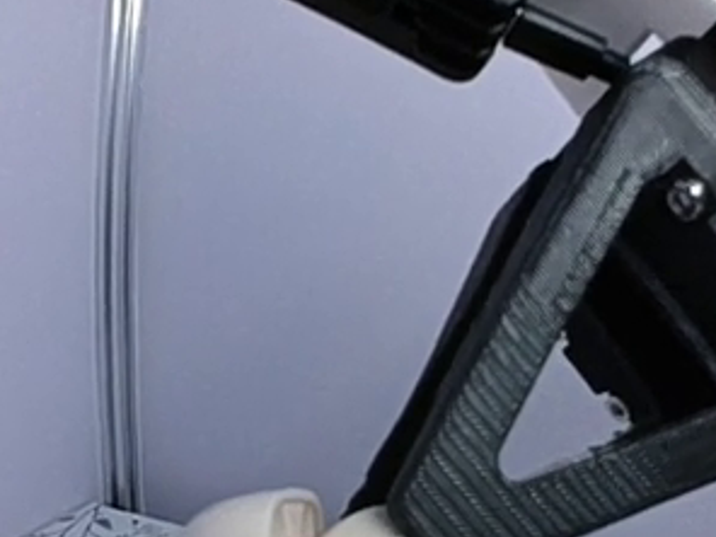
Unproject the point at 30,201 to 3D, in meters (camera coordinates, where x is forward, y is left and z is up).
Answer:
(0.745, 0.311, 0.068)

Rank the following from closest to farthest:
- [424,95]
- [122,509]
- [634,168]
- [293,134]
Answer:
[634,168], [424,95], [293,134], [122,509]

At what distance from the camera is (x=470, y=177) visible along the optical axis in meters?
0.715

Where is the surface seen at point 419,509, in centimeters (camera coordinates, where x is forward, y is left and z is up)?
(10.4, -0.8, -3.1)

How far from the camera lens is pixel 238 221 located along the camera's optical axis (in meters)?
0.805

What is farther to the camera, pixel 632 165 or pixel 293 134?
pixel 293 134

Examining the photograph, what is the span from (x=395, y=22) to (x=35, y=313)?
0.688m

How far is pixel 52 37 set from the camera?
74.6cm

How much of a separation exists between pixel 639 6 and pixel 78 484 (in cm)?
81.3

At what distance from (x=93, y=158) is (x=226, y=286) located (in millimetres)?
197

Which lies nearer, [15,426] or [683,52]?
[683,52]

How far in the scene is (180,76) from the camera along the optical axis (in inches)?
32.16

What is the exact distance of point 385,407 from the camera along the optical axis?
76.2 centimetres

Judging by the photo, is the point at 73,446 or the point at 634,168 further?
the point at 73,446

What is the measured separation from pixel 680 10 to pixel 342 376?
0.649 metres

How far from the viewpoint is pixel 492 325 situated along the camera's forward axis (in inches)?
4.43

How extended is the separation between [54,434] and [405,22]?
0.744 metres

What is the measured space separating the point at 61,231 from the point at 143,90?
169 mm

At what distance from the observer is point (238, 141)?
0.796 metres

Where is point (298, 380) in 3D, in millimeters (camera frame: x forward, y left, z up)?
(794, 58, -109)

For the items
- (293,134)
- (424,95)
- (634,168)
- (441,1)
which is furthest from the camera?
(293,134)

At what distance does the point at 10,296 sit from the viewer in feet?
2.385

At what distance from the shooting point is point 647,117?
0.117 m
